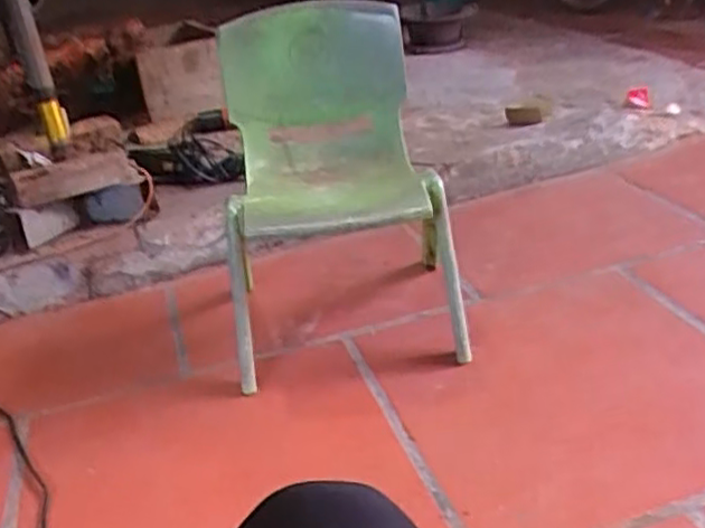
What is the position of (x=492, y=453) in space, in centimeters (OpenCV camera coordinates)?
(18.1, 24.4, 96.7)

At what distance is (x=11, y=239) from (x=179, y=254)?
317 mm

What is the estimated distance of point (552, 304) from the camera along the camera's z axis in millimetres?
1244

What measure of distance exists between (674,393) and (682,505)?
0.197 metres

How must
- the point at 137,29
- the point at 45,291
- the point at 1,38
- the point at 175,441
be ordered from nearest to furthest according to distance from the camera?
the point at 175,441
the point at 45,291
the point at 137,29
the point at 1,38

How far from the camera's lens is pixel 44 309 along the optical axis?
1.331 metres

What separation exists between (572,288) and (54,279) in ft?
2.994

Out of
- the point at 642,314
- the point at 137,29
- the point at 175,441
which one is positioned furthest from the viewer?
the point at 137,29

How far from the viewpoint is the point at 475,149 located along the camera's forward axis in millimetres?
1758

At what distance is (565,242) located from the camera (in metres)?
1.445

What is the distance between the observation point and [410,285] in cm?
134.4

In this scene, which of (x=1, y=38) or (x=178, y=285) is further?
(x=1, y=38)

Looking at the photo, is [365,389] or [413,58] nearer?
[365,389]

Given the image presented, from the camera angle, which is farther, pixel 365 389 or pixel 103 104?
pixel 103 104

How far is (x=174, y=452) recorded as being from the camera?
1008mm

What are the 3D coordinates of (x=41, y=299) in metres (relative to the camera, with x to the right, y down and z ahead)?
(-0.548, 0.062, 1.318)

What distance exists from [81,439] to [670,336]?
87.1 cm

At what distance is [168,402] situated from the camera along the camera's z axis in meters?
1.123

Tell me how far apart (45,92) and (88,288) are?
36.0 cm

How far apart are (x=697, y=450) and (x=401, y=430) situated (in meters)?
0.376

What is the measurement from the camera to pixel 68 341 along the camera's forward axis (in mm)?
1295

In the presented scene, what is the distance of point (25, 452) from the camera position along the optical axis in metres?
1.036

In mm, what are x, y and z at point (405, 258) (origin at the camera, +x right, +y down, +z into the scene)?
(105, -10, 1486)
